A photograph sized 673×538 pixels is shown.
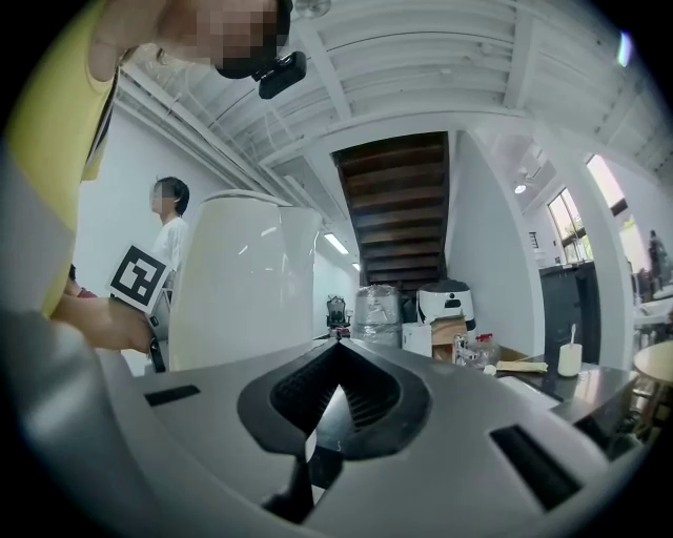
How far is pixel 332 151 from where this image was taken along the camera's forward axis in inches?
59.05

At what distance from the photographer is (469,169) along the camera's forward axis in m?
1.167

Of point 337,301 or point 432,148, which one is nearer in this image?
point 432,148

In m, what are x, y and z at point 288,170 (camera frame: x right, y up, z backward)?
(-0.696, 1.348, -2.008)

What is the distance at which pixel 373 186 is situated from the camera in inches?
72.12

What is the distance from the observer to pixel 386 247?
2456mm

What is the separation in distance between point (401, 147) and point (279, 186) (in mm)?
1693

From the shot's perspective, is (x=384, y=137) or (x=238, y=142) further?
(x=238, y=142)

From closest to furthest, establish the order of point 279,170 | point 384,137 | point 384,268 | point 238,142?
1. point 384,137
2. point 238,142
3. point 279,170
4. point 384,268

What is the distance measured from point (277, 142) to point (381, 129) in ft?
3.997

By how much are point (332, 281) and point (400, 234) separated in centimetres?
302.8

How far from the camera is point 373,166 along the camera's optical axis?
1.689 m

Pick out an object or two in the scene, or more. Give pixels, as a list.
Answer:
- kettle (237, 283)

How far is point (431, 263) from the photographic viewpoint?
238.2 centimetres

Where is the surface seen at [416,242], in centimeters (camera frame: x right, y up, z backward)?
(123.0, 36.0, -229.7)

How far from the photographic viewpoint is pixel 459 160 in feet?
4.388

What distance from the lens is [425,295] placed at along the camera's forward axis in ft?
5.199

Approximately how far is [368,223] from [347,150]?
0.984 m
